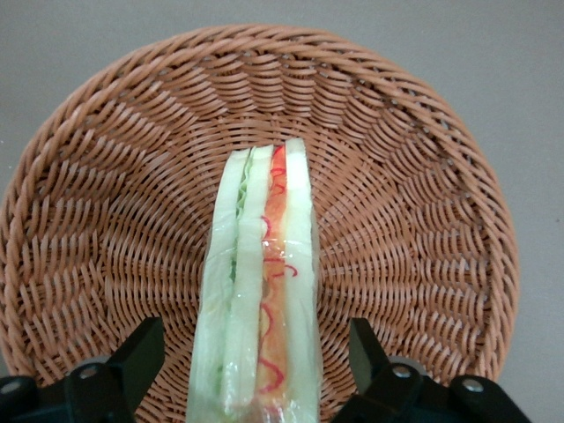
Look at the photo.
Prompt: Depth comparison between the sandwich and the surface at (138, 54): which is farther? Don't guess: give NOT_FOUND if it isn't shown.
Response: the surface at (138, 54)

